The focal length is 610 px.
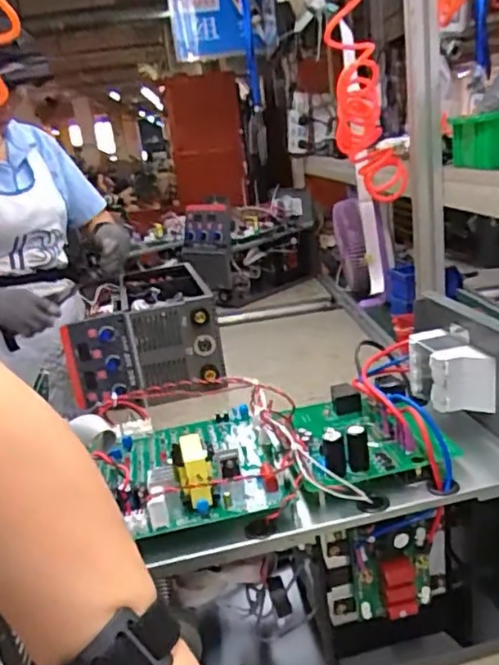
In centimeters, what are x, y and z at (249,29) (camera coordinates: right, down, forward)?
(0.4, -94.4, 195.8)

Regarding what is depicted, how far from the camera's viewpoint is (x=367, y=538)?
495mm

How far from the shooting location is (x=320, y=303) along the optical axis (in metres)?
1.869

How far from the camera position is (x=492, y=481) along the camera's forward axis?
1.622ft

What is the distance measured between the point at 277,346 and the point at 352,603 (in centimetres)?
98.0

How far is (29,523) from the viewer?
26.9cm

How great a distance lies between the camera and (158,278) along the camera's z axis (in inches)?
58.21

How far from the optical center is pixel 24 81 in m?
1.144

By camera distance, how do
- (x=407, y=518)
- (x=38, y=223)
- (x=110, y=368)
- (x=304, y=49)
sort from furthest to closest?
1. (x=304, y=49)
2. (x=38, y=223)
3. (x=110, y=368)
4. (x=407, y=518)

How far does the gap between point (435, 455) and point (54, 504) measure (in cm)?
34.4

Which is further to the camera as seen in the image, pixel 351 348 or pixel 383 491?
pixel 351 348

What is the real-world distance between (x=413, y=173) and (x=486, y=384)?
69.5cm

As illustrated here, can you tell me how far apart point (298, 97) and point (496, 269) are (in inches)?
37.01

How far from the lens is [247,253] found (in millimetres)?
1876

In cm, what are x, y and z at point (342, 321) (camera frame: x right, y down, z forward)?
(25.0, -2.7, 162.8)

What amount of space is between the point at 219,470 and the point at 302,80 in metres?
1.962

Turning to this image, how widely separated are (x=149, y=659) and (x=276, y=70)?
1.995 m

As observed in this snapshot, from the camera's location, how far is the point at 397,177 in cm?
115.7

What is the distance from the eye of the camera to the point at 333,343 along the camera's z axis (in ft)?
4.795

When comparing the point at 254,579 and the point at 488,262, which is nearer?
the point at 254,579

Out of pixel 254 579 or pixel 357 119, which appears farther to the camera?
pixel 357 119

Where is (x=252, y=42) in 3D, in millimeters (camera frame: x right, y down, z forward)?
(12, -915, 1983)

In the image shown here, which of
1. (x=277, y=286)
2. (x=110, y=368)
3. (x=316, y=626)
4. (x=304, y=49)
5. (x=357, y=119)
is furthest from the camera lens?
(x=277, y=286)
